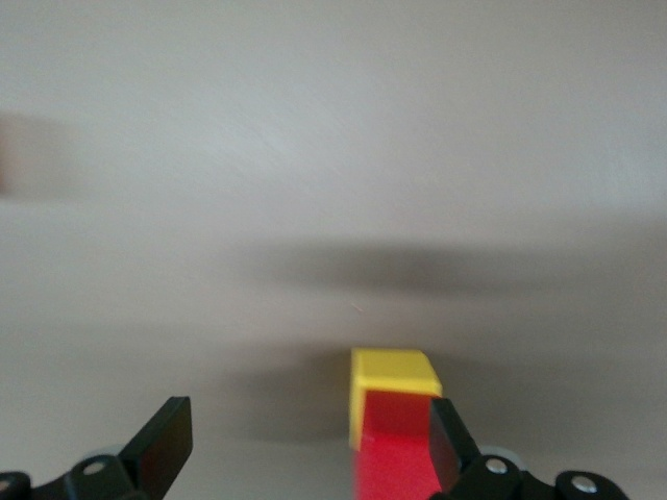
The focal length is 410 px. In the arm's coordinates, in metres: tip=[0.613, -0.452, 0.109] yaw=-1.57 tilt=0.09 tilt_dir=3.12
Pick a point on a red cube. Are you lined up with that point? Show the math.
Red cube: at (395, 449)
Spot straight below the gripper: (322, 311)
Gap right in the picture ≈ 0.041 m
Gap up in the picture ≈ -0.048 m
Picture right, in the arm's axes = (cos(yaw), sin(yaw)) = (cos(-1.57), sin(-1.57)) = (0.001, -1.000)
Picture up, in the arm's axes = (-sin(yaw), cos(yaw)) = (1.000, 0.001)
Move = gap right * picture right + gap up * picture up = 0.041 * (0.001, -1.000) + (-0.048) * (1.000, 0.001) = (-0.048, -0.041) m
Goal = tip + move = (0.613, -0.452) + (-0.048, -0.041) = (0.565, -0.493) m
Length of the move = sqrt((-0.048)^2 + (-0.041)^2) = 0.063 m
Lined up (within 0.02 m)? 0.063 >= 0.02, so no
